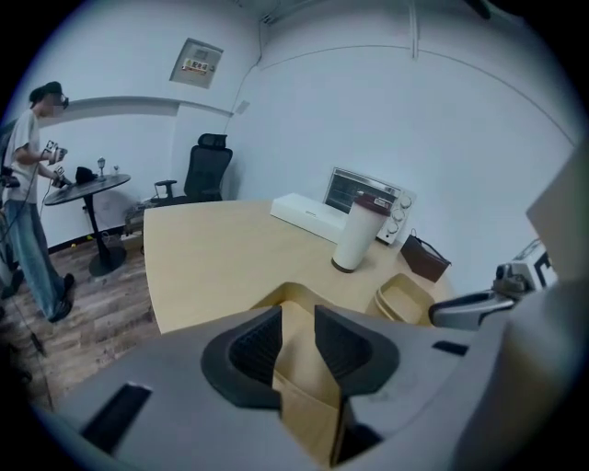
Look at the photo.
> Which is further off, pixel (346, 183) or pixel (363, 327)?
pixel (346, 183)
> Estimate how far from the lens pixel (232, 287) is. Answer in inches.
~8.3 inches
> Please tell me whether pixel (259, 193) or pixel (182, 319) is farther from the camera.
pixel (259, 193)
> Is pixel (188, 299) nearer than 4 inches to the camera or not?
no
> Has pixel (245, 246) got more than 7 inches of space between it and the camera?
yes
